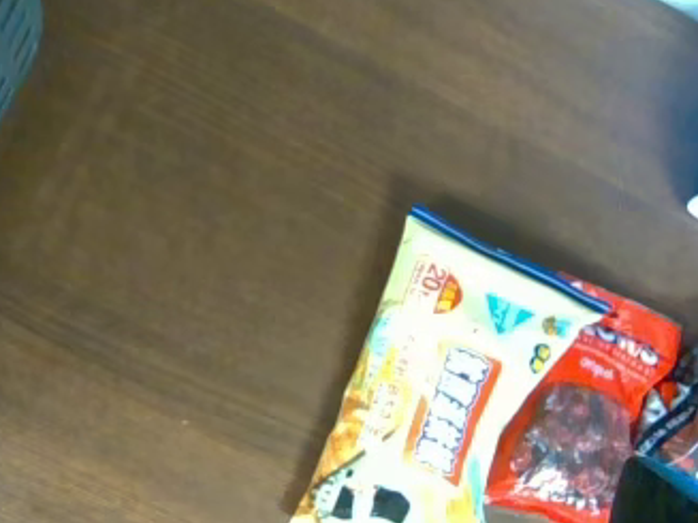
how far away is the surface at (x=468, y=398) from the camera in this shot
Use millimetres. 440
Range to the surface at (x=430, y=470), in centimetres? 44
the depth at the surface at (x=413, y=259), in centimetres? 46
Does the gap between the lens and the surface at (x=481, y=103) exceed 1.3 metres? no
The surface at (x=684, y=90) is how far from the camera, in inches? 21
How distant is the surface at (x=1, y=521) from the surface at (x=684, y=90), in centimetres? 57
